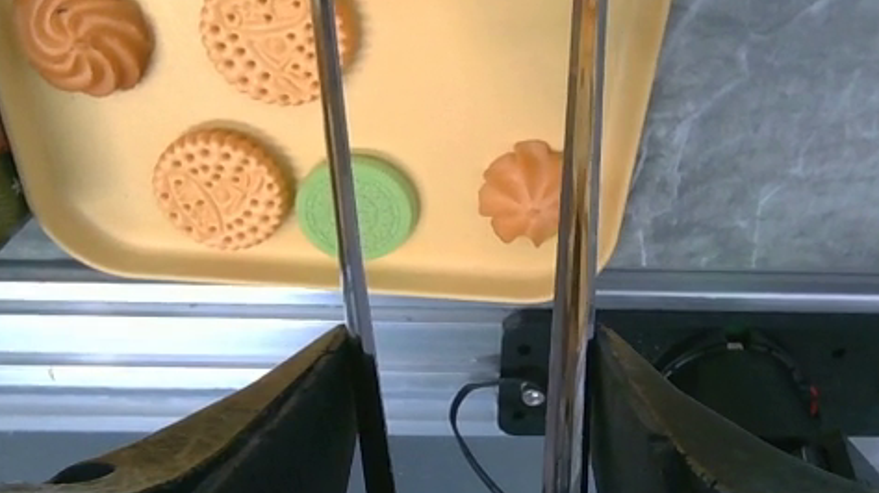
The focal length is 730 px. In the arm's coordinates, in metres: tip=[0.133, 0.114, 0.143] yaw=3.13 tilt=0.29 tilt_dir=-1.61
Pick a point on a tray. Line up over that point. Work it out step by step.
Tray: pixel (457, 76)
Spot straight below the gripper: (483, 100)
Gap right in the image: about -0.009 m
Gap up in the image: about 0.009 m
Image right, in the arm's axes = (cos(yaw), sin(yaw)) = (cos(3.13), sin(3.13)) = (-1.000, 0.012)
Image up, in the arm's axes = (-sin(yaw), cos(yaw)) = (-0.012, -1.000)
Move = gap right * image right + gap up * image up = -0.009 * (-1.000, 0.012) + 0.009 * (-0.012, -1.000) = (0.009, -0.009) m
Goal = tip + move = (0.133, 0.114) + (0.009, -0.009) = (0.142, 0.105) m
Distance to move = sqrt(0.009^2 + (-0.009)^2) = 0.013 m
Already lined up (within 0.02 m)? 0.013 < 0.02, so yes
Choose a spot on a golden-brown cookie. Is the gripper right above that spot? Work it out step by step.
Golden-brown cookie: pixel (221, 188)
Spot straight below the gripper: (483, 100)
Gap right in the image: about -0.097 m
Gap up in the image: about -0.029 m
Image right, in the arm's axes = (cos(yaw), sin(yaw)) = (cos(3.13), sin(3.13)) = (-1.000, 0.012)
Image up, in the arm's axes = (-sin(yaw), cos(yaw)) = (-0.012, -1.000)
Move = gap right * image right + gap up * image up = -0.097 * (-1.000, 0.012) + (-0.029) * (-0.012, -1.000) = (0.097, 0.028) m
Goal = tip + move = (0.133, 0.114) + (0.097, 0.028) = (0.230, 0.142) m
Distance to move = sqrt(0.097^2 + 0.028^2) = 0.101 m
Lined up (within 0.02 m)? 0.101 >= 0.02, so no
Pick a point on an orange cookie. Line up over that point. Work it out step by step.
Orange cookie: pixel (254, 21)
Spot straight below the gripper: (483, 100)
Gap right in the image: about -0.073 m
Gap up in the image: about 0.031 m
Image right, in the arm's axes = (cos(yaw), sin(yaw)) = (cos(3.13), sin(3.13)) = (-1.000, 0.012)
Image up, in the arm's axes = (-sin(yaw), cos(yaw)) = (-0.012, -1.000)
Move = gap right * image right + gap up * image up = -0.073 * (-1.000, 0.012) + 0.031 * (-0.012, -1.000) = (0.073, -0.032) m
Goal = tip + move = (0.133, 0.114) + (0.073, -0.032) = (0.206, 0.082) m
Distance to move = sqrt(0.073^2 + (-0.032)^2) = 0.080 m
Already lined up (within 0.02 m)? 0.080 >= 0.02, so no
